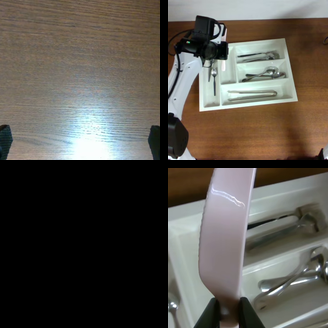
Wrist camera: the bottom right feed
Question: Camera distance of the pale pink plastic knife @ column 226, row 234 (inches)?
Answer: Approximately 2.9 inches.

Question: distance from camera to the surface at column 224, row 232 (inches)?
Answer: Approximately 2.9 inches.

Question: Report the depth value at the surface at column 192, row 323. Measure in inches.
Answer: Approximately 9.7 inches.

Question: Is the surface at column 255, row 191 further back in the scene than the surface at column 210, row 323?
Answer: Yes.

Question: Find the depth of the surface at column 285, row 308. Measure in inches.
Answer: Approximately 11.4 inches.

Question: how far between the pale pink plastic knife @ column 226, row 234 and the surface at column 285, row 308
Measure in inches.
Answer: Approximately 10.0 inches.

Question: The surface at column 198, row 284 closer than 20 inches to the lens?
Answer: Yes.

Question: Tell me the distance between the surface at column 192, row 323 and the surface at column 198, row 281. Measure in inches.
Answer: Approximately 2.7 inches.

